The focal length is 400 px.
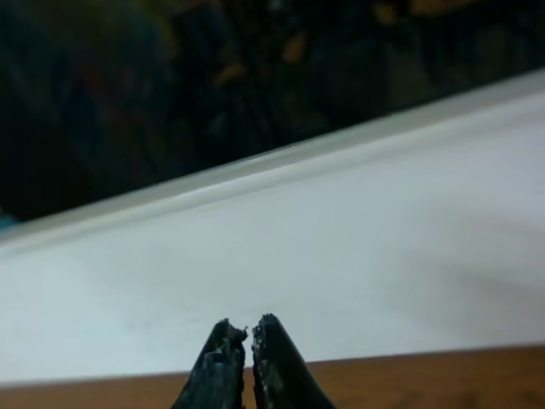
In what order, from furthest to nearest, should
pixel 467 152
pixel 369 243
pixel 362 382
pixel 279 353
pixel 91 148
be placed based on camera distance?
pixel 91 148 → pixel 362 382 → pixel 369 243 → pixel 467 152 → pixel 279 353

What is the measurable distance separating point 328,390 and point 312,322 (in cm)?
12.1

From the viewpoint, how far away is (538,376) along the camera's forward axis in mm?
563

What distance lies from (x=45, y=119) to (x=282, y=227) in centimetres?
64.8

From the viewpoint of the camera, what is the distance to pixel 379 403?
595 millimetres

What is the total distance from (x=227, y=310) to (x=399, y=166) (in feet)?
1.122

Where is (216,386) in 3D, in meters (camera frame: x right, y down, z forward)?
(-0.009, 0.030, 0.064)

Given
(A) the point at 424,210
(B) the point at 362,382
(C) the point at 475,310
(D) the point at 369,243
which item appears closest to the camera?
(A) the point at 424,210

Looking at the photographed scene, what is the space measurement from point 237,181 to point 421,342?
14.63 inches

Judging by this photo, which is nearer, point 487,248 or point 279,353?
point 279,353

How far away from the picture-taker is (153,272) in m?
0.607

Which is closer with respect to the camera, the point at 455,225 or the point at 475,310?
the point at 455,225

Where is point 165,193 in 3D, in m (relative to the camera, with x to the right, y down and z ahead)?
(-0.151, -0.015, 0.545)

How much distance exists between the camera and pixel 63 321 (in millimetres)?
708

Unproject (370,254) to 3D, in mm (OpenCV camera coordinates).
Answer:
(128, 66, 535)

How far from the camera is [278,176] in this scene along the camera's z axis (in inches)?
19.53

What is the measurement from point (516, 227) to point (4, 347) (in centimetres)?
95.8

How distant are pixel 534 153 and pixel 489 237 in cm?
11.3

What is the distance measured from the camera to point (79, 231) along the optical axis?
1.927 feet

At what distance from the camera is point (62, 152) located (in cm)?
86.2

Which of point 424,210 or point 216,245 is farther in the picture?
point 216,245

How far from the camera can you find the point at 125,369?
2.474 feet

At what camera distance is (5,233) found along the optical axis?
0.639m
